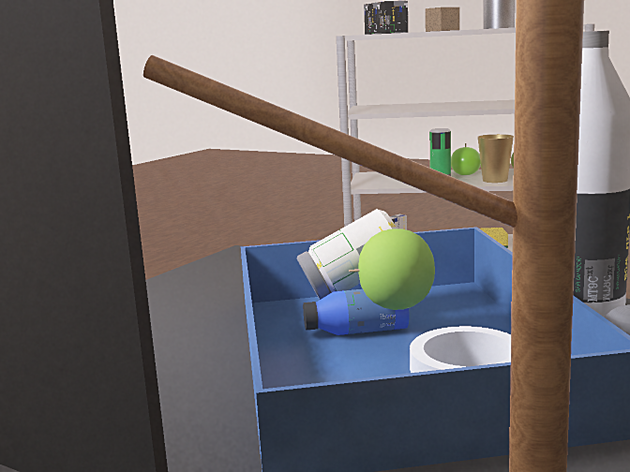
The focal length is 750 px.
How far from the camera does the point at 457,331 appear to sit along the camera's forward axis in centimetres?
68.4

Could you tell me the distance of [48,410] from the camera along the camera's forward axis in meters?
0.41

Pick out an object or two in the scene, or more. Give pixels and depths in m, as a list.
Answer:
- jar (341, 254): 0.812 m
- bottle (352, 314): 0.792 m

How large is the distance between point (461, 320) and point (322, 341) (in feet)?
0.53

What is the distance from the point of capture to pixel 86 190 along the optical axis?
1.143 ft

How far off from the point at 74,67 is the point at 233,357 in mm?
492

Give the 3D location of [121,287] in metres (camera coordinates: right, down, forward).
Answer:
(-0.090, 0.024, 0.352)

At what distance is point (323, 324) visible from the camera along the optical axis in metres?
0.80

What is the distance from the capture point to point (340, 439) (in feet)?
1.81

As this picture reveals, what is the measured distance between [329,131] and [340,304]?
51.1 cm

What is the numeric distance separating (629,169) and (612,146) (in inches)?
1.46

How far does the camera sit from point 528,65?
276 millimetres

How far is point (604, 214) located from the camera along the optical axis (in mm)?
741

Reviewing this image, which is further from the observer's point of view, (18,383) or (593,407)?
(593,407)

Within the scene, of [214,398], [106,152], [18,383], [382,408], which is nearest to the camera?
[106,152]

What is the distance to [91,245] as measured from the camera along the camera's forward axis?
356mm

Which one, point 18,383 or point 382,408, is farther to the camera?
point 382,408

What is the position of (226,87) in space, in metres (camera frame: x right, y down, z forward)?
(-0.035, -0.059, 0.297)
